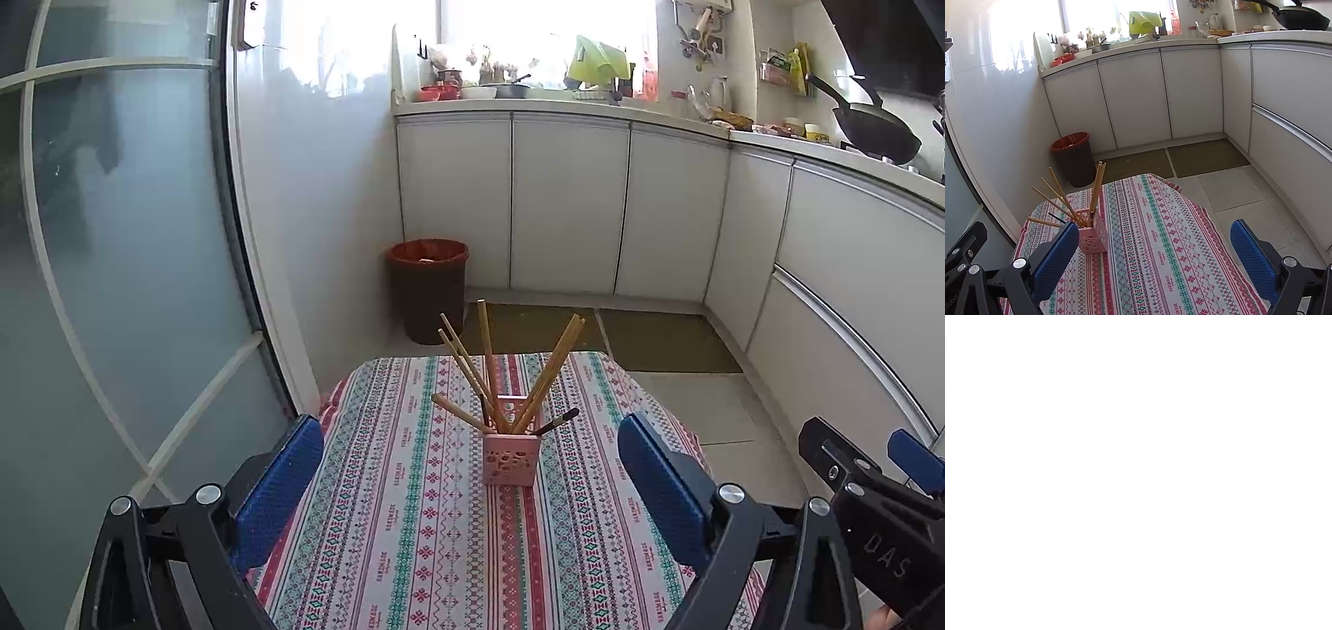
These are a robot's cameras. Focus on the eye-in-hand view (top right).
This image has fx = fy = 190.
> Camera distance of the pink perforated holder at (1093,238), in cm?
About 42.1 cm
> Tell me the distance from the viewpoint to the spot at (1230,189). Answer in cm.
About 91.8 cm
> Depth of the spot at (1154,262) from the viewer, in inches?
About 15.7 in
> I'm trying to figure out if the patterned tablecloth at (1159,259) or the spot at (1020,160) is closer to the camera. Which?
The patterned tablecloth at (1159,259)
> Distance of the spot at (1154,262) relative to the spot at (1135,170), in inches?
About 34.7 in
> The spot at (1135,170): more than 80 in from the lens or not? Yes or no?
No
